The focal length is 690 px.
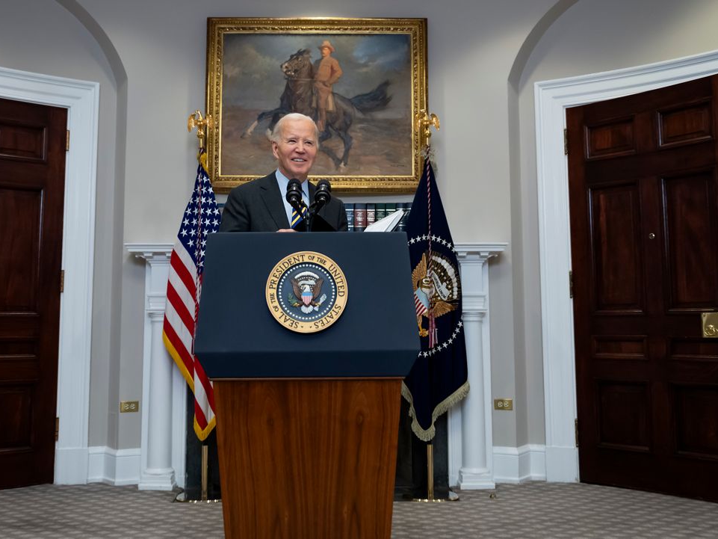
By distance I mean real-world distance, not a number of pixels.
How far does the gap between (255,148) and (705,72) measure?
3087 mm

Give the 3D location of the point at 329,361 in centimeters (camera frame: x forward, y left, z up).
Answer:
(205, 9, -27)

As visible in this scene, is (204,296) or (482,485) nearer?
(204,296)

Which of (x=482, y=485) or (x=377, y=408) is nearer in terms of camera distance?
(x=377, y=408)

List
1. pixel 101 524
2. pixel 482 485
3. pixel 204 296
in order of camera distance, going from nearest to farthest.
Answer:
pixel 204 296 → pixel 101 524 → pixel 482 485

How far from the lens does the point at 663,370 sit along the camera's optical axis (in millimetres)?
4658

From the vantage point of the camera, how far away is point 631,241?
4.86m

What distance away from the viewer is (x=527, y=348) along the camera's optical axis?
5097 mm

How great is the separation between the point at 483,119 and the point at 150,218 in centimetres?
250

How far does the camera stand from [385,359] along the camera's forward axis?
6.74 ft

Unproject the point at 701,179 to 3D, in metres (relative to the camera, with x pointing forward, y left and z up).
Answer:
(4.58, -2.19, 0.58)

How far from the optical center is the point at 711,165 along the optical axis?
4.50m

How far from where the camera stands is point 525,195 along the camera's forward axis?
519 cm

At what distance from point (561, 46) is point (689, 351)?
2.35 meters

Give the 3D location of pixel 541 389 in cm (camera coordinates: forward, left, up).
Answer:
(506, -130, -86)

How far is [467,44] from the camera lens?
201 inches

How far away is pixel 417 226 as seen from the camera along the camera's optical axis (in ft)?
15.1

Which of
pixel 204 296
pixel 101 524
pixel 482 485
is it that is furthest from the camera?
pixel 482 485

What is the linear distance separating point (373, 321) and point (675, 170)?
3.38m

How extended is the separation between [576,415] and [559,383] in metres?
0.24

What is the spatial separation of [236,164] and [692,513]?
3606mm

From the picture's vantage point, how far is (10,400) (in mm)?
4563

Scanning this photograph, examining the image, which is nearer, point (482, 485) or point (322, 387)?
point (322, 387)
